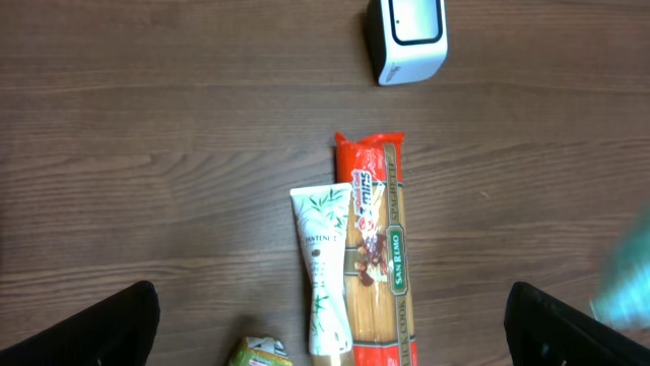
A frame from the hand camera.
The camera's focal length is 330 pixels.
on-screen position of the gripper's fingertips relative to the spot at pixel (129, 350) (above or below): above
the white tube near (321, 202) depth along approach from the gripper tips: 0.267 m
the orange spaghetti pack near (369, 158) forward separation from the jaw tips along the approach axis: 0.303 m
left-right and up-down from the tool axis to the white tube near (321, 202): left 0.005 m / down 0.118 m
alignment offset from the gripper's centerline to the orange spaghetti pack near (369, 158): right 0.052 m / down 0.076 m
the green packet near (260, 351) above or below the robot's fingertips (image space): below
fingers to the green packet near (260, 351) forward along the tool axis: 0.154 m
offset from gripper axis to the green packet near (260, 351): left 0.066 m / down 0.228 m
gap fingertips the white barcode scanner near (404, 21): 0.409 m
